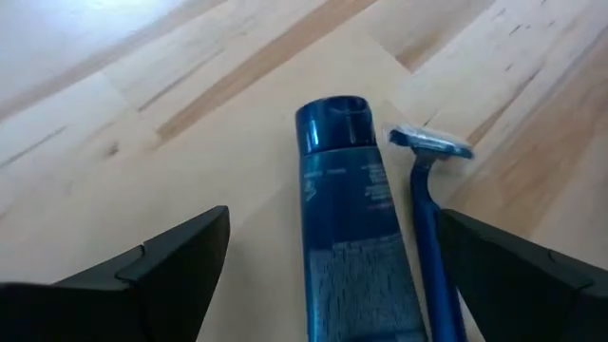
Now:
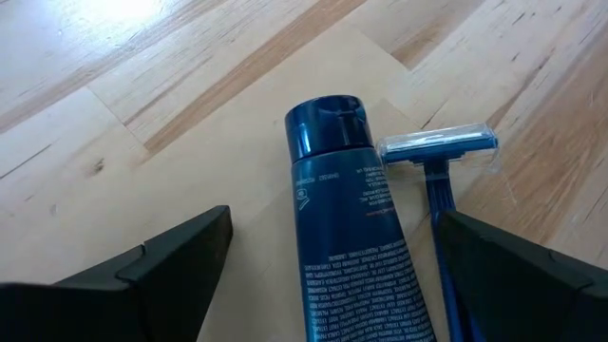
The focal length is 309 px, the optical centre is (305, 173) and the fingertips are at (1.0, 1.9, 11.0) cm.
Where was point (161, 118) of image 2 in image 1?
[174, 106]
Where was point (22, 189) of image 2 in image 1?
[37, 168]
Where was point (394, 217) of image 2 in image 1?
[392, 211]
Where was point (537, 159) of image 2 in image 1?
[522, 164]
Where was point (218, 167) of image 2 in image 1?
[228, 157]
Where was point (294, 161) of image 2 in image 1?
[302, 155]
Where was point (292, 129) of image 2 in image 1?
[302, 125]
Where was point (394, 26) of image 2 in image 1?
[399, 30]
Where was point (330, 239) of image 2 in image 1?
[333, 230]
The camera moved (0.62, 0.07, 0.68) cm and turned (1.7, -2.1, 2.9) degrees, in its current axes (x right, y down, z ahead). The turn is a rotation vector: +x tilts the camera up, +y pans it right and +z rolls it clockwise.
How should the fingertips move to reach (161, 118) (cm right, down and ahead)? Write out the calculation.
Match in image 1: (174, 106)
Lens distortion: small
Corrected for the turn = (174, 106) rotated by (-1.7, 2.1, -2.9) degrees = (185, 123)
Disparity in x = 185 - 161 = 24 px
Pixels from centre = 185 - 305 = -120 px
Depth = (focal length · move right - pixels from centre · move ahead) / disparity = (309 · 0.62 - (-120) · 0.68) / 24 = (191.58 - (-81.6)) / 24 = 273.18 / 24 = 11.4 cm
Right of the camera = (x - centre x) · depth / focal length = (161 - 305) · 11.4 / 309 = -5.3 cm
Down from the camera = (y - centre y) · depth / focal length = (118 - 173) · 11.4 / 309 = -2.0 cm
From the fingertips = (right, down, depth) - fingertips = (-5.3, -2.0, 11.4) - (1.0, 1.9, 11.0) = (-6.3, -3.9, 0.4) cm
Between the fingers? no
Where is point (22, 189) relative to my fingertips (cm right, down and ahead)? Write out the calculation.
Match in image 1: (37, 168)
Lens distortion: small
Corrected for the turn = (37, 168) rotated by (-1.7, 2.1, -2.9) degrees = (56, 190)
Disparity in x = 56 - 22 = 34 px
Pixels from centre = 56 - 305 = -249 px
Depth = (focal length · move right - pixels from centre · move ahead) / disparity = (309 · 0.62 - (-249) · 0.68) / 34 = (191.58 - (-169.32)) / 34 = 360.9 / 34 = 10.6 cm
Right of the camera ≈ -9.9 cm
Down from the camera ≈ 0.6 cm
From the fingertips = (right, down, depth) - fingertips = (-9.9, 0.6, 10.6) - (1.0, 1.9, 11.0) = (-10.9, -1.3, -0.4) cm
Between the fingers? no
